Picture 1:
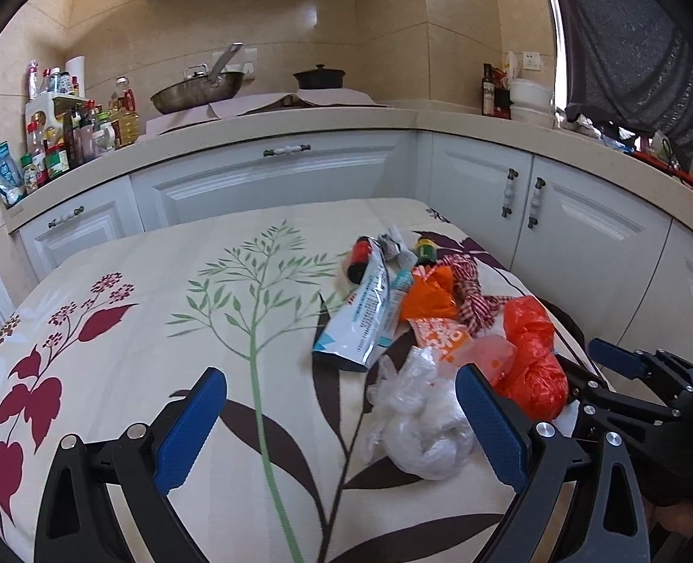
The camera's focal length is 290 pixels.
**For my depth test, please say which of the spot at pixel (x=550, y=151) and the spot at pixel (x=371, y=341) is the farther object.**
The spot at pixel (x=550, y=151), by depth.

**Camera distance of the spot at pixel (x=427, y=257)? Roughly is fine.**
Its depth is about 27 cm.

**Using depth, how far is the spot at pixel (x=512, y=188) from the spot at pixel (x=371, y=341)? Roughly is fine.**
Just about 57 cm.

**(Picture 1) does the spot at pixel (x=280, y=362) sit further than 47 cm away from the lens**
no

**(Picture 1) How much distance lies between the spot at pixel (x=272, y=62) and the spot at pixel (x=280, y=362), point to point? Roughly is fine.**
Estimated: 125 cm.

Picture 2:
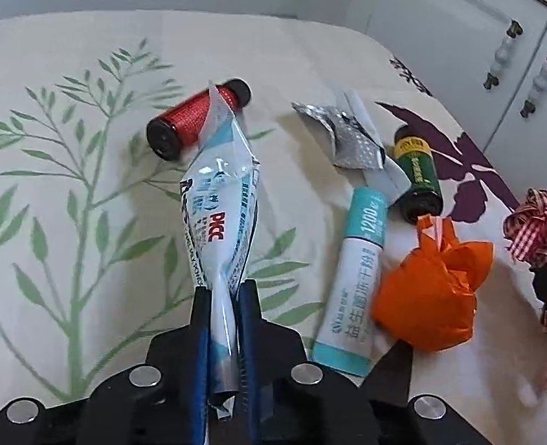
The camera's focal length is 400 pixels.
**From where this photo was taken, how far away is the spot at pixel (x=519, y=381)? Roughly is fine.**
15 cm or so.

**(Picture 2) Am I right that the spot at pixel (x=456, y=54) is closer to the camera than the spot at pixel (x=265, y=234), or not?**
no

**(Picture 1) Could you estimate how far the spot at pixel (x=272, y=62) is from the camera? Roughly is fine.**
91 cm from the camera.

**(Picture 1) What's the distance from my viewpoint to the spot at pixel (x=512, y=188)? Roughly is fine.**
Around 55 cm.

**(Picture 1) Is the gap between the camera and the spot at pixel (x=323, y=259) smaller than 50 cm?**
yes

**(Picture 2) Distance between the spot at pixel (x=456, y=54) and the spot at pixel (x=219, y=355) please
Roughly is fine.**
It's about 65 cm.

